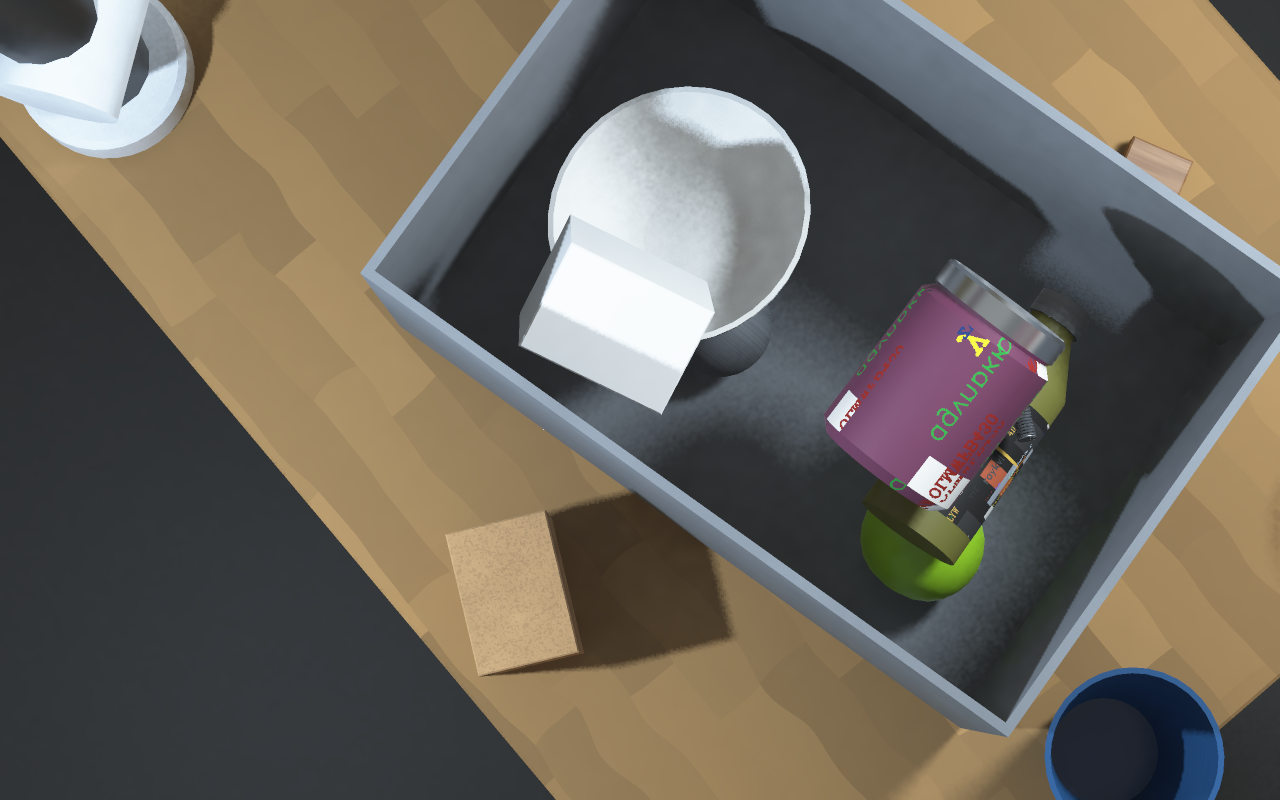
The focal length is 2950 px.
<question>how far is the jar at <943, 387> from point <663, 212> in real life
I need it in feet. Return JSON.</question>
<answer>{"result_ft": 0.8}</answer>
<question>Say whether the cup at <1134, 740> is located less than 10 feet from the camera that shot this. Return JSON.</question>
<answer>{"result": true}</answer>
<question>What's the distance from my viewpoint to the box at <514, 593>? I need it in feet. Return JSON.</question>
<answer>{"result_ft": 5.0}</answer>
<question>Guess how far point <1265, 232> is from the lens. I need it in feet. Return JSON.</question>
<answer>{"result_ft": 5.4}</answer>
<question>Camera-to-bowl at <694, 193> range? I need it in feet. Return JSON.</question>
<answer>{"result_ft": 5.2}</answer>
